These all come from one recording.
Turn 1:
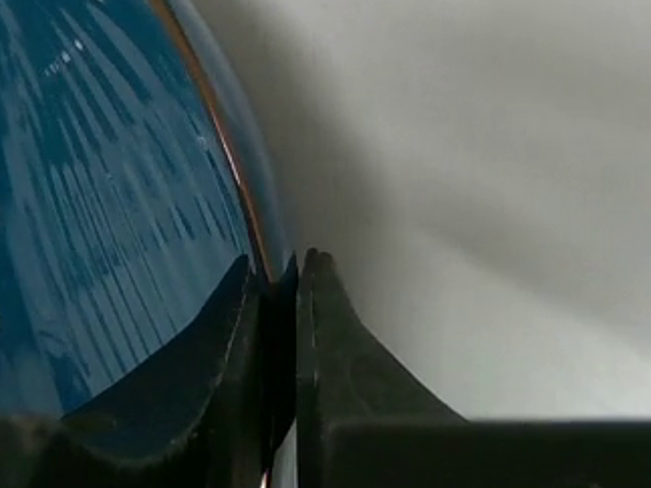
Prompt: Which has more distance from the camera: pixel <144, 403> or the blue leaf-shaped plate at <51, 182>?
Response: blue leaf-shaped plate at <51, 182>

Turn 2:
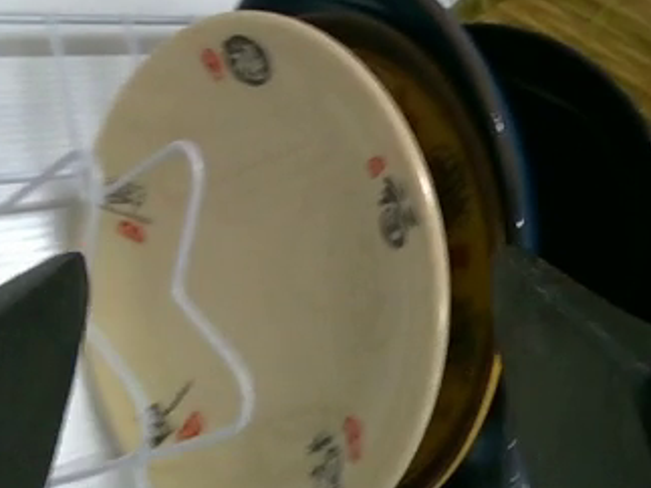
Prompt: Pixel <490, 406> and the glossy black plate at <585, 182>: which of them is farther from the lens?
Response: glossy black plate at <585, 182>

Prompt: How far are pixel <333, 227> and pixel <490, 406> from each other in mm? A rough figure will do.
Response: 59

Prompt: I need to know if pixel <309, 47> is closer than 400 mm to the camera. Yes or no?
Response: yes

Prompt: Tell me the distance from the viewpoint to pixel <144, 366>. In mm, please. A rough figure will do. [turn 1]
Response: 94

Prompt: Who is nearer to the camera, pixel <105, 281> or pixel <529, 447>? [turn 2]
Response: pixel <529, 447>

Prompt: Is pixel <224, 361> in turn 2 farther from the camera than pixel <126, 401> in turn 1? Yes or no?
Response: yes

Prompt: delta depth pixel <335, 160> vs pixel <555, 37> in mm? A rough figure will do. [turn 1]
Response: 37

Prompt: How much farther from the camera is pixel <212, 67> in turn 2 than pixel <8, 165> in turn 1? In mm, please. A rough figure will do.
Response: 34

